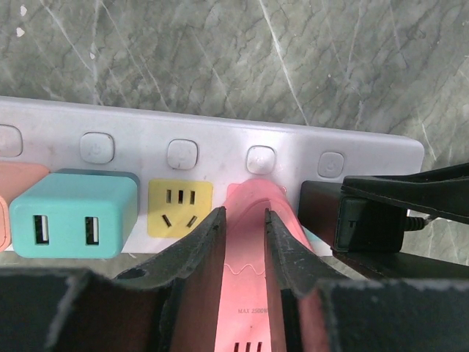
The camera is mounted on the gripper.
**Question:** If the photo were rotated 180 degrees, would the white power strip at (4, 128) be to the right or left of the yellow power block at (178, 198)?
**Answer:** Right

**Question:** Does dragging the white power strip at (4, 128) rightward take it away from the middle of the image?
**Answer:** No

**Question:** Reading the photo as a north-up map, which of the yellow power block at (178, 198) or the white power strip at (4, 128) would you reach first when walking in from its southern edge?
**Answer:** The yellow power block

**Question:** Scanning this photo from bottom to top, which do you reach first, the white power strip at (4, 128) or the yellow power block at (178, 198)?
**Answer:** The yellow power block

